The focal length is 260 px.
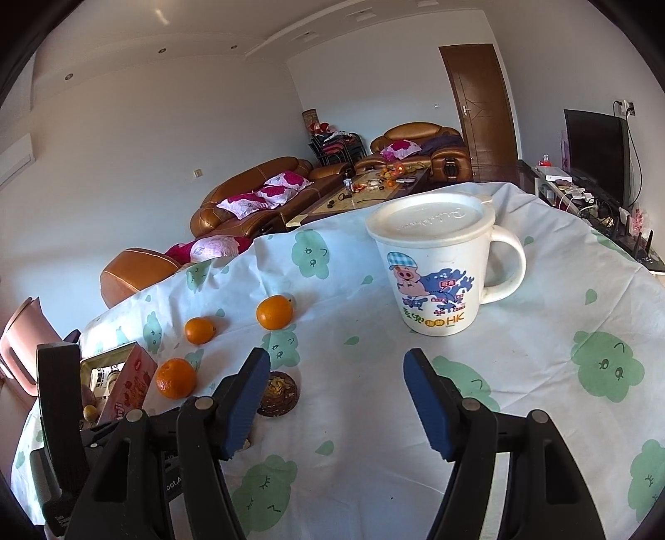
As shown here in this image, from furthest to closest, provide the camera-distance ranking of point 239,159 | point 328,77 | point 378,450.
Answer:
point 328,77
point 239,159
point 378,450

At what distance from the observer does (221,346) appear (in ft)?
0.893

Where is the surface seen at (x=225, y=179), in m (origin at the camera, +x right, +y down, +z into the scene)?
(-1.351, -1.316, 2.738)

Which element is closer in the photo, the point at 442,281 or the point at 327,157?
the point at 442,281

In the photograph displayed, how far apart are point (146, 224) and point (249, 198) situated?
1.122m

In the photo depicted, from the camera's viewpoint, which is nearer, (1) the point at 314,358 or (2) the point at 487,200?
(2) the point at 487,200

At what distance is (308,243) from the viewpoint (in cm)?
30.0

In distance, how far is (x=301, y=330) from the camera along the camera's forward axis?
25.6 cm

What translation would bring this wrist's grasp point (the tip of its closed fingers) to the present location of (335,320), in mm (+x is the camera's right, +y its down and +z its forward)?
(-1, -2, 122)

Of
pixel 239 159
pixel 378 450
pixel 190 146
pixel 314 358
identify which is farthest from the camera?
pixel 239 159

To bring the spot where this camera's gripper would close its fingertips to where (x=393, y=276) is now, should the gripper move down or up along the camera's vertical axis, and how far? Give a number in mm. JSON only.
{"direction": "up", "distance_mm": 44}

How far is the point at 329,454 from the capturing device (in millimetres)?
142

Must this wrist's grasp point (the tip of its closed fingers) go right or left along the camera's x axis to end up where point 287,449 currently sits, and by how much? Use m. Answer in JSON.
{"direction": "left", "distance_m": 0.035}

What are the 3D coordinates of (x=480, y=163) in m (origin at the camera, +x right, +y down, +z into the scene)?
(2.320, -1.973, 3.264)

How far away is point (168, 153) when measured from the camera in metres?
2.048

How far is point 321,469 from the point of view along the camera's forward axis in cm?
13.3

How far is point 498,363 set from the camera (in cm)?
15.5

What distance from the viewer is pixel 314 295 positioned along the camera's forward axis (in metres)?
0.292

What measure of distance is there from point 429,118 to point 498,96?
125.9 centimetres

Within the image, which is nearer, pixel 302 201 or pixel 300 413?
pixel 300 413

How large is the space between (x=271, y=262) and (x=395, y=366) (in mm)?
194

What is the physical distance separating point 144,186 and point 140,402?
2.632m

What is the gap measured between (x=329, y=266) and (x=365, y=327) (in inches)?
3.64

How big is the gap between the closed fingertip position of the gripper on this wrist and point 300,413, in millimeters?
80

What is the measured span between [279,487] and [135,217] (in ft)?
8.837

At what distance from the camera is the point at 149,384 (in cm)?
24.0

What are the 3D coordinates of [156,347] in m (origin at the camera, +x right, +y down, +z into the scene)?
(-0.271, 0.092, 0.309)
